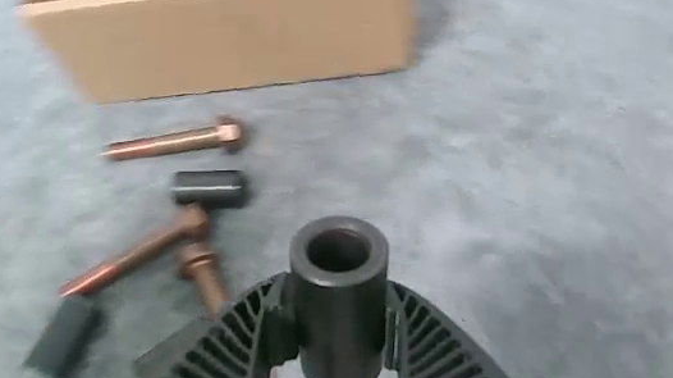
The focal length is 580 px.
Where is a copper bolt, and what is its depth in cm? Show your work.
Pixel: (190, 224)
Endpoints: (60, 288), (206, 216)
Span in the image = √((206 - 60)² + (288 - 216)²) = 163 px
Actual span ≈ 7.4 cm
Depth = focal length × actual span / span in the image = 580 × 7.4 / 163 = 26.3 cm
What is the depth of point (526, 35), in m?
0.328
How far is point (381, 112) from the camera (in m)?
0.310
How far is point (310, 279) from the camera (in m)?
0.109
